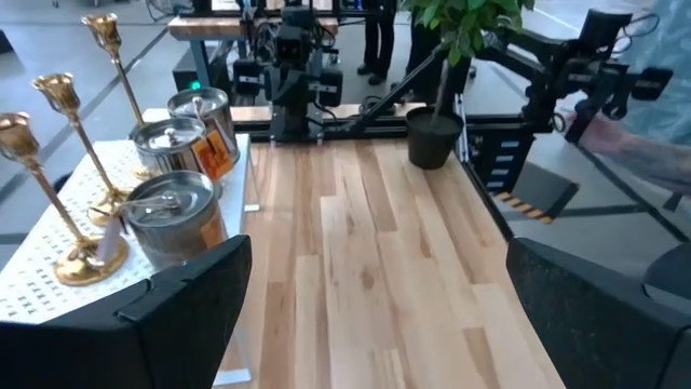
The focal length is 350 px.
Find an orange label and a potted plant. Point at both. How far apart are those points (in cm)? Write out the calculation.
Orange label: at (209, 147), depth ≈ 38.6 cm
Potted plant: at (464, 17), depth ≈ 54.6 cm
Offset across the image ≈ 40.6 cm
Depth offset = 54.6 - 38.6 = 16.0 cm
Straight-line distance = √(offset across the image² + depth offset²) = √(40.6² + 16.0²) = 43.6 cm
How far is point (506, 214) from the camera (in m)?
2.00
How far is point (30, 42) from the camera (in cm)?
385.8
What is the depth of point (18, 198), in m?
1.98
